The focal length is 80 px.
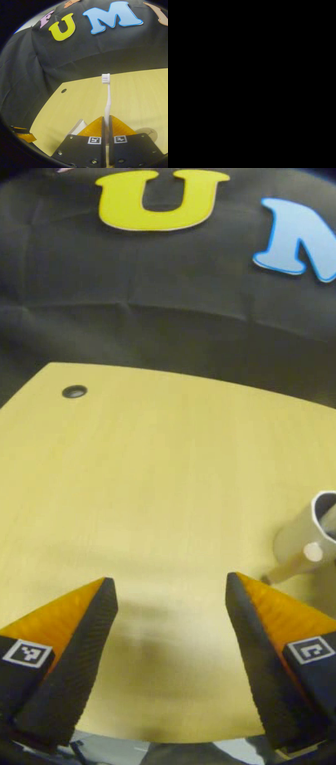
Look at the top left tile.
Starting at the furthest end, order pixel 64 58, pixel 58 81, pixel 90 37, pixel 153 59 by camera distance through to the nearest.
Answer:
pixel 58 81 > pixel 64 58 > pixel 90 37 > pixel 153 59

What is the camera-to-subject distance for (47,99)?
90.1 centimetres

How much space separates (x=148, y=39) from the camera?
0.263 meters

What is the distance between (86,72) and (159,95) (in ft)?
2.051

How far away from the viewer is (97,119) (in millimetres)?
120

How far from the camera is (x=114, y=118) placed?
11.4 centimetres

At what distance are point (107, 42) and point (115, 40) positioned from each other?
2.33 inches

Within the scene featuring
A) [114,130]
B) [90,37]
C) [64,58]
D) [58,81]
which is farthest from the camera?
[58,81]

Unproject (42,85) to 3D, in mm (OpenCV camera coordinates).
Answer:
(-547, 20, 873)

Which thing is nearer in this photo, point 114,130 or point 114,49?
point 114,130

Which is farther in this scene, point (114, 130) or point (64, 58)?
point (64, 58)

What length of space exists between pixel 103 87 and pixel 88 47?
14.99 inches

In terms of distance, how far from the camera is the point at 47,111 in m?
0.517

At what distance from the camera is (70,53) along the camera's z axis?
65.2cm

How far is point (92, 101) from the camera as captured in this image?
1.289 ft

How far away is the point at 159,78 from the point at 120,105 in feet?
1.031

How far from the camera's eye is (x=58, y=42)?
2.045ft

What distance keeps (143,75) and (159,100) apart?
0.878 ft

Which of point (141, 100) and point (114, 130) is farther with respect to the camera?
point (141, 100)

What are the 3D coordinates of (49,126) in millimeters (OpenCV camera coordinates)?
(-233, 279, 349)

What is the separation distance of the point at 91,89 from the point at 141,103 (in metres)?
0.332

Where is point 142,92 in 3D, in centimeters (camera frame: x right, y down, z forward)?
(27.0, 4.4, 27.4)

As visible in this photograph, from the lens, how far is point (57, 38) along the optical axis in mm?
594
